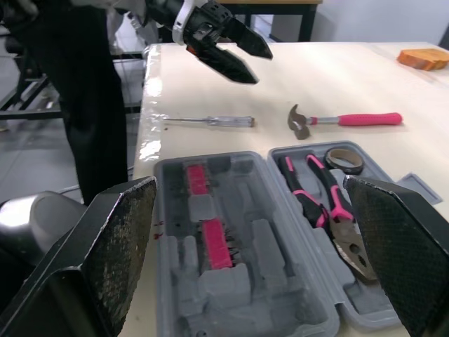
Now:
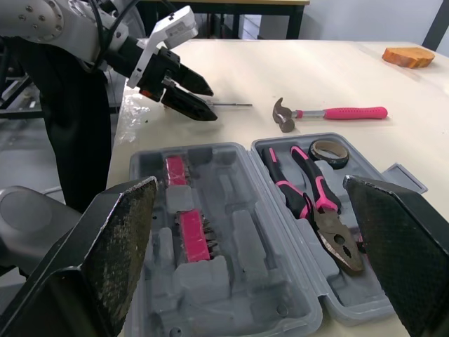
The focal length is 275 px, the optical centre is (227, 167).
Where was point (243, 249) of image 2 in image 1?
[263, 257]
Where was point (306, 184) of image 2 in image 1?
[322, 193]
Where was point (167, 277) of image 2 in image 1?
[192, 283]
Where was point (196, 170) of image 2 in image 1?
[215, 178]
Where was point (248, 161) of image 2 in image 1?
[265, 170]
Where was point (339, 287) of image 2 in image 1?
[354, 295]
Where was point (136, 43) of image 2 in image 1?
moved
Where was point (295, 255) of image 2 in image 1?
[312, 263]
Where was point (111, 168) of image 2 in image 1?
[135, 176]
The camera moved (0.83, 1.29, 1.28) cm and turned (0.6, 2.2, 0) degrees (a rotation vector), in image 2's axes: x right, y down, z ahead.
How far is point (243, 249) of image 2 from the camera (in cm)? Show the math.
Same point in image 1: (263, 257)
Lens distortion: small
With the camera's turn undone = (263, 257) rotated by (-0.6, -2.2, 0) degrees = (252, 260)
Parallax in y = 260 - 249 = 11 px
Pixels from centre = 260 - 167 = 93 px
Depth = (focal length * move down - pixels from centre * move ahead) / parallax = (275 * 1.29 - 93 * 1.28) / 11 = (354.75 - 119.04) / 11 = 235.71 / 11 = 21.4 cm
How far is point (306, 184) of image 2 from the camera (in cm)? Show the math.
Same point in image 1: (322, 193)
Lens distortion: small
With the camera's turn undone = (322, 193) rotated by (-0.6, -2.2, 0) degrees = (310, 196)
Parallax in y = 196 - 184 = 12 px
Pixels from centre = 196 - 167 = 29 px
Depth = (focal length * move down - pixels from centre * move ahead) / parallax = (275 * 1.29 - 29 * 1.28) / 12 = (354.75 - 37.12) / 12 = 317.63 / 12 = 26.5 cm
